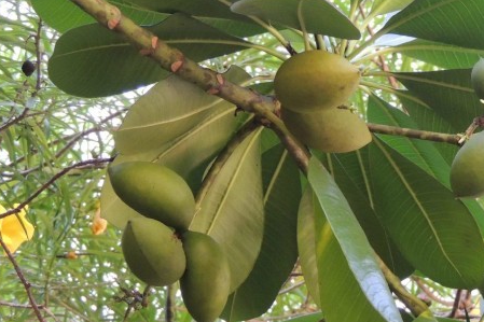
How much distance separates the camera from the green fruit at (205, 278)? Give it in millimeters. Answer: Depth: 790 mm.
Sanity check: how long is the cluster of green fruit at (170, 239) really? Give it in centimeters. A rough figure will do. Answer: close to 11 cm
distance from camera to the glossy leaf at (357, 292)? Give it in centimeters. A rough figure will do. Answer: The glossy leaf at (357, 292) sits about 75 cm away.
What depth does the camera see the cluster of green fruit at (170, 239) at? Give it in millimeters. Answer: I'd say 780 mm.
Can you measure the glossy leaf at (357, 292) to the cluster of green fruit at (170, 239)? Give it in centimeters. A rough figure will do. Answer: About 12 cm apart.
